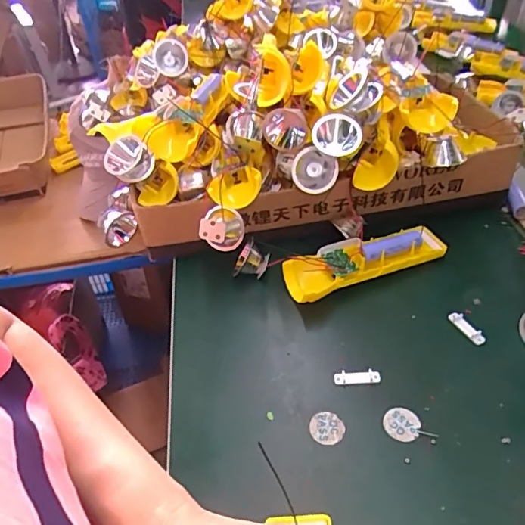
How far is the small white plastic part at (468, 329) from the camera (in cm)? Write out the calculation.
Endpoints: (451, 313), (484, 343)
True span ≈ 4.0 cm
Span in the image = √((484 − 451)² + (343 − 313)²) = 45 px
Focal length ≈ 480 px
Distance from the camera = focal length × true span / span in the image = 480 × 4.0 / 45 = 42.7 cm
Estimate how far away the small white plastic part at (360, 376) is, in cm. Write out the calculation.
Endpoints: (333, 378), (380, 376)
True span ≈ 3.9 cm
Span in the image = √((380 − 333)² + (378 − 376)²) = 47 px
Distance from the camera = focal length × true span / span in the image = 480 × 3.9 / 47 = 39.8 cm
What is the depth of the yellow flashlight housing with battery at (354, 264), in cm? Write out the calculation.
Endpoints: (286, 289), (439, 238)
True span ≈ 16.1 cm
Span in the image = √((439 − 286)² + (289 − 238)²) = 161 px
Distance from the camera = focal length × true span / span in the image = 480 × 16.1 / 161 = 48.0 cm
